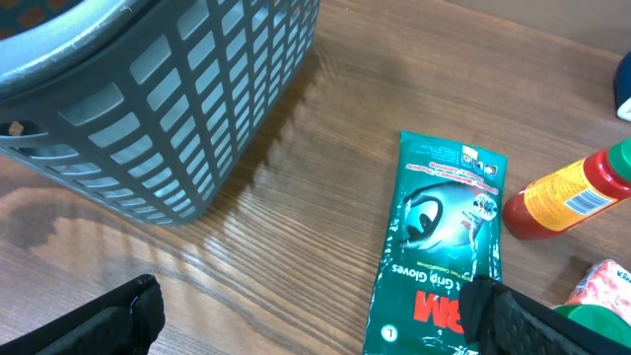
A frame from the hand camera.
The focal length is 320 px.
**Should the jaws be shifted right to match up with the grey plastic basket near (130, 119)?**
No

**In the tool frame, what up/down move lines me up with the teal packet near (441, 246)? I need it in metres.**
You'd move 0.152 metres down.

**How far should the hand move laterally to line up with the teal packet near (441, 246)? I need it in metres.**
Approximately 0.140 metres right.

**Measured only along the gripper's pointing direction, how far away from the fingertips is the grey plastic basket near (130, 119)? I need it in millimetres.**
Still 94 millimetres.

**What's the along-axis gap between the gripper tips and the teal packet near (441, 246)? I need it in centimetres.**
About 21.6 centimetres.

